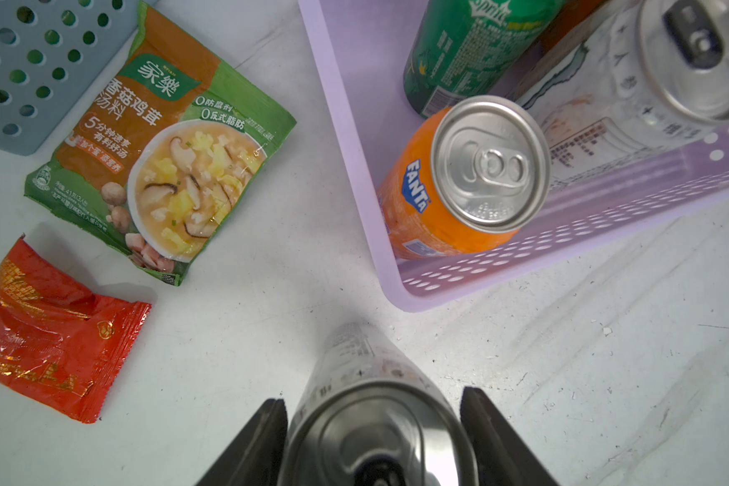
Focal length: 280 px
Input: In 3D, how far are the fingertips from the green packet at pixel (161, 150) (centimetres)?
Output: About 20.7 cm.
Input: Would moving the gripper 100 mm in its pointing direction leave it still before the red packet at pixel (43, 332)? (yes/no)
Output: No.
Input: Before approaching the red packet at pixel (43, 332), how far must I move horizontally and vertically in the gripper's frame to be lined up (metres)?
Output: Left: 0.197 m, down: 0.034 m.
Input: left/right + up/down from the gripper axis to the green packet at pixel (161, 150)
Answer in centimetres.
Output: Left: 13.8 cm, up: 5.8 cm.
